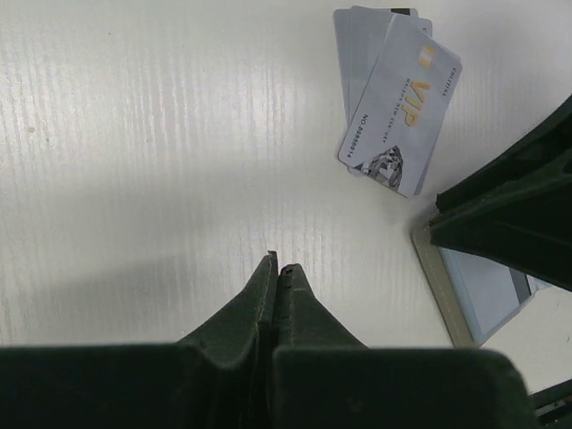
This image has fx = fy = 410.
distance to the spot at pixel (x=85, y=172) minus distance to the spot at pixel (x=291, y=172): -0.034 m
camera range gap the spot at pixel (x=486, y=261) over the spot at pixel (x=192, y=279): 0.059 m
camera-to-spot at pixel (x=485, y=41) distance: 0.245 m
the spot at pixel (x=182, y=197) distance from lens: 0.187 m
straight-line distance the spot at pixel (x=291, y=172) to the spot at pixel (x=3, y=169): 0.119 m
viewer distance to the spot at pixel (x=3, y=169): 0.160 m
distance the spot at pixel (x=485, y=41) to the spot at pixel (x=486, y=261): 0.135 m
